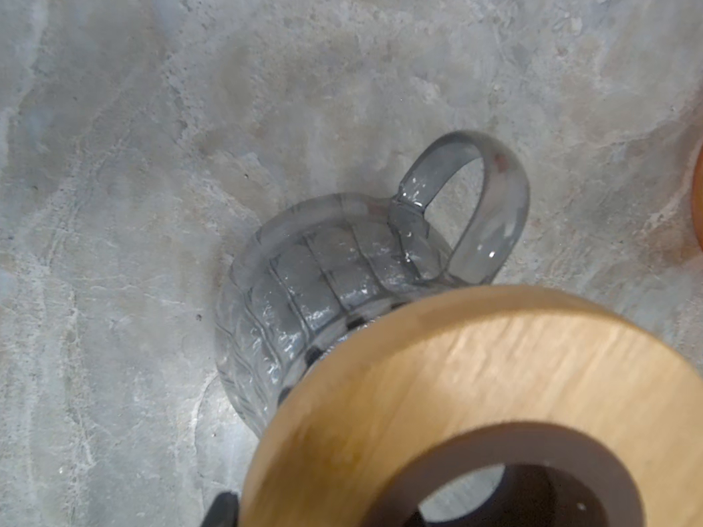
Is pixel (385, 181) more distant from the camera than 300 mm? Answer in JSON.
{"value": false}
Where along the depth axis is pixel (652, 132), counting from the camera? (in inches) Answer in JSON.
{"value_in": 9.1}
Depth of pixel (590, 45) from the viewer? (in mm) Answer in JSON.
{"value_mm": 212}
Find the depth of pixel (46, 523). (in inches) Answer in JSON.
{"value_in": 7.8}
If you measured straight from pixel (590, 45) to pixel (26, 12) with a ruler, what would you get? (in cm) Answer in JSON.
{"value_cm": 23.5}
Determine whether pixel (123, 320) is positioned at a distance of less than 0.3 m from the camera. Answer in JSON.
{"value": true}
